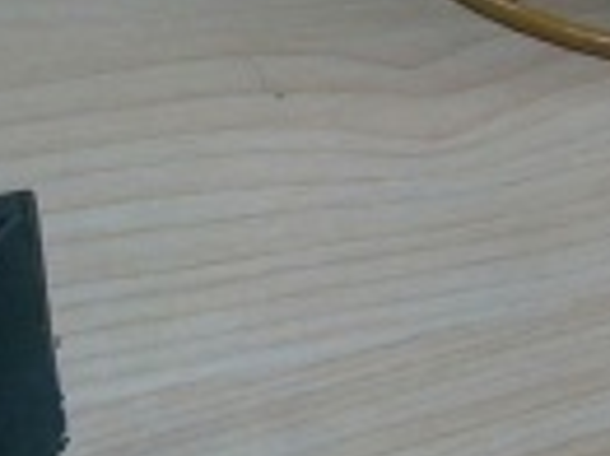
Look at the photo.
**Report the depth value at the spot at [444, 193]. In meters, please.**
0.192

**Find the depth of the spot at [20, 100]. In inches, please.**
8.3

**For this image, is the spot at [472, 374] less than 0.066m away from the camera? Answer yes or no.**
no

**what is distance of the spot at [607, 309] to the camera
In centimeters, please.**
17.0

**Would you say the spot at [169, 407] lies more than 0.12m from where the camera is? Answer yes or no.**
yes

